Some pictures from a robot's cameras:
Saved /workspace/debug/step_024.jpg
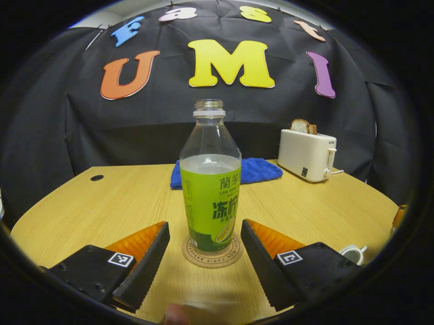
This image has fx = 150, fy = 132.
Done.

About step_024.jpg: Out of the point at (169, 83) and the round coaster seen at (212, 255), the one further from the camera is the point at (169, 83).
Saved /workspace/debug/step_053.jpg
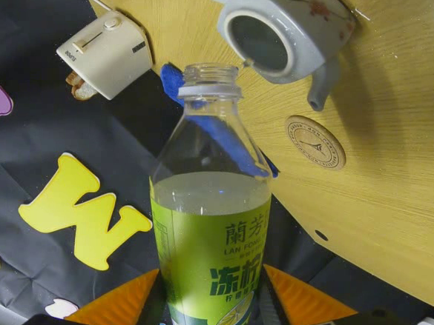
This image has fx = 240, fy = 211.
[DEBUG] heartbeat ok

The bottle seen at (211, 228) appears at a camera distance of 0.090 m.
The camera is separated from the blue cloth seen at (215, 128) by 0.100 m.
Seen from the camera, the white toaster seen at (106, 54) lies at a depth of 0.321 m.
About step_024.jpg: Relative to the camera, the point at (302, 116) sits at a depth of 0.541 m.
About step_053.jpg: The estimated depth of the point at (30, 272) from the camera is 0.521 m.
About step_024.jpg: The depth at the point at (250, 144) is 0.551 m.
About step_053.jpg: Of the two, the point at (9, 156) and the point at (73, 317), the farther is the point at (9, 156).
